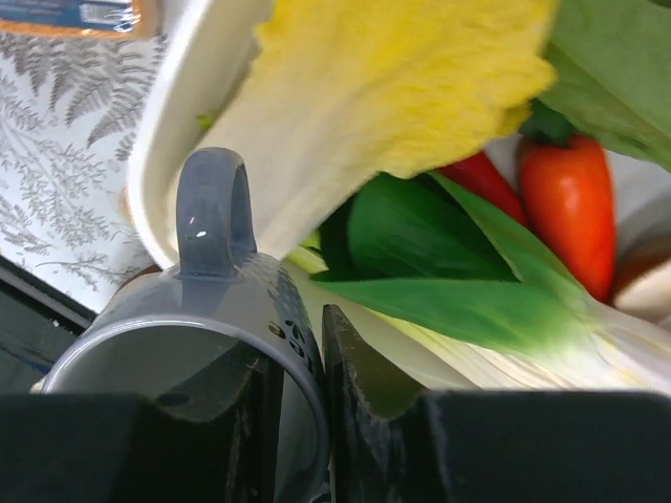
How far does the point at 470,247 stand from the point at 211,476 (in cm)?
20.7

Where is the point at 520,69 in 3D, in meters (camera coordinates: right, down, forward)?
(0.073, -0.072, 0.184)

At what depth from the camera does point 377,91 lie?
0.183 metres

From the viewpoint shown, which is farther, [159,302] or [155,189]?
[155,189]

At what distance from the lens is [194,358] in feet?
0.434

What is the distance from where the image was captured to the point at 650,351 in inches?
10.43

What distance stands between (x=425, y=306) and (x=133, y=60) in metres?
0.224

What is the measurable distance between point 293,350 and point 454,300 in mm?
139

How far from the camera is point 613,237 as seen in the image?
272 millimetres

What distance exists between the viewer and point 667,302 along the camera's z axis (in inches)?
11.04

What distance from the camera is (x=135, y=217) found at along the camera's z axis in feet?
0.751

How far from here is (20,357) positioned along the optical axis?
38.8 cm

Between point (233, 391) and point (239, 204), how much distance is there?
0.232 feet

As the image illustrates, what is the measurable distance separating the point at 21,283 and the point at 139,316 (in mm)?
347

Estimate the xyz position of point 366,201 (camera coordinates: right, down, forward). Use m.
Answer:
(0.015, -0.025, 0.231)

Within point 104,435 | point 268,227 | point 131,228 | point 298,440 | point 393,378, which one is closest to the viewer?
point 104,435

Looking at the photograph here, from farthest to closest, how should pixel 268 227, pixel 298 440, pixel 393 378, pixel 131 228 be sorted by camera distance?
pixel 131 228, pixel 268 227, pixel 298 440, pixel 393 378

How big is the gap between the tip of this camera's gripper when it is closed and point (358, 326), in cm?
16.0

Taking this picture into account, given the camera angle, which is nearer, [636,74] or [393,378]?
[393,378]

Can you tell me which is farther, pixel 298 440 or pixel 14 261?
pixel 14 261

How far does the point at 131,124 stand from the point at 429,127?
0.648 ft

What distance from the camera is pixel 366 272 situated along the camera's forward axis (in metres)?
0.236

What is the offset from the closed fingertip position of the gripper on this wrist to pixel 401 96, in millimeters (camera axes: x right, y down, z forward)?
(37, -82, 35)

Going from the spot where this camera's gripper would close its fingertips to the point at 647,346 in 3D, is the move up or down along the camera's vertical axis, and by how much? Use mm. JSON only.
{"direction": "down", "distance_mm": 34}

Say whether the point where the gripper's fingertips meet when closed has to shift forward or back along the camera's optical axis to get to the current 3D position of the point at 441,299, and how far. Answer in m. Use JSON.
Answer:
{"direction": "forward", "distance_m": 0.076}

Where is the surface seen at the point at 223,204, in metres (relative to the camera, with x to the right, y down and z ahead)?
(-0.029, -0.012, 0.115)

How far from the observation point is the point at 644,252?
0.289 meters
